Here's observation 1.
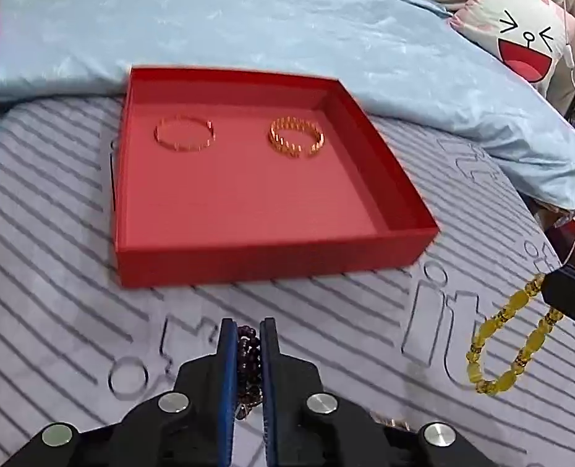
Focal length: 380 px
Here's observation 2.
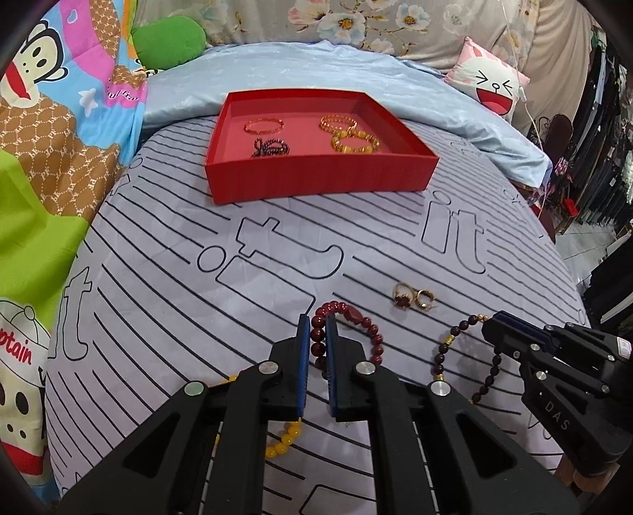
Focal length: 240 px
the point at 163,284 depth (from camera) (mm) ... 170
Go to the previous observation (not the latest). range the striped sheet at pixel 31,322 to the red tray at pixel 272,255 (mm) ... 171
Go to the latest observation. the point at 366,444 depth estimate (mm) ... 120
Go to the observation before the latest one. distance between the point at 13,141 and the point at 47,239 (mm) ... 142
